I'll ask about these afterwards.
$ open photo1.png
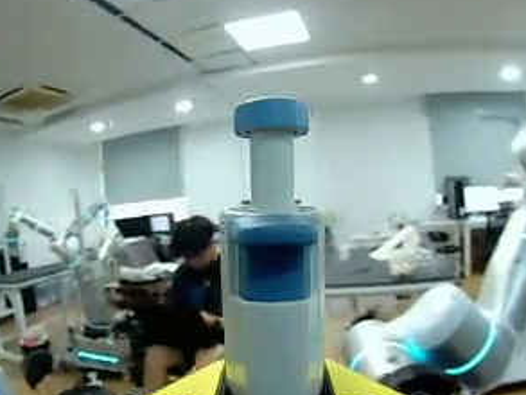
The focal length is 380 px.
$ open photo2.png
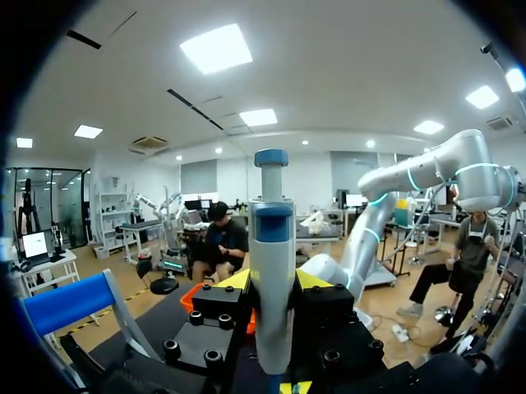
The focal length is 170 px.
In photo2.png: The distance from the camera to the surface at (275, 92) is 2.11 m.
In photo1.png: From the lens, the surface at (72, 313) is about 3.73 m away.
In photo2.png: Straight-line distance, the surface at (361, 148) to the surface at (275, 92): 3.56 m.
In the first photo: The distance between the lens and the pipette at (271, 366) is 0.08 m.
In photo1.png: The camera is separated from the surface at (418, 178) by 5.00 m.
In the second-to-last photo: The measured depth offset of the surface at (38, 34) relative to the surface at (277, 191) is 2.29 m.
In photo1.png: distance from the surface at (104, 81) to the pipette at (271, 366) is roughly 4.16 m
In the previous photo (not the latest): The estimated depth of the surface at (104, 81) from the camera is 3.66 m.
